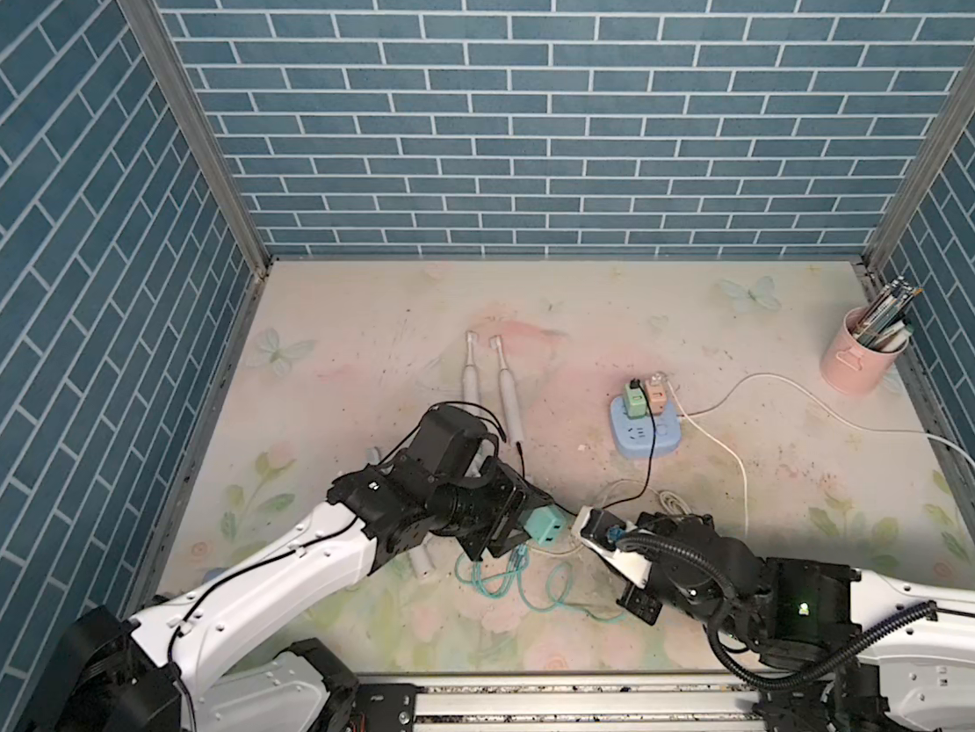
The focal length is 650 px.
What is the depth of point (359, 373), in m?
1.066
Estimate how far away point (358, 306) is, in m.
1.169
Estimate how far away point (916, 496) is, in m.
0.948
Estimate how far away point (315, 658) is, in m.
0.664
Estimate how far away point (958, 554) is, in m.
0.887
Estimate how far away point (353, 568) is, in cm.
54.5
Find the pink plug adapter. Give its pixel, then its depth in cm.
(657, 384), 96.1 cm
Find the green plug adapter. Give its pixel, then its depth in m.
(635, 406), 0.949 m
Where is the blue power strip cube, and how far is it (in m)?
(632, 436), 0.966 m
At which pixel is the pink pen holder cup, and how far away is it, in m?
(864, 344), 1.001 m
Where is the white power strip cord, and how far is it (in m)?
(834, 405), 1.036 m
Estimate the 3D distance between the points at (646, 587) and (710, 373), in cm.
49.8
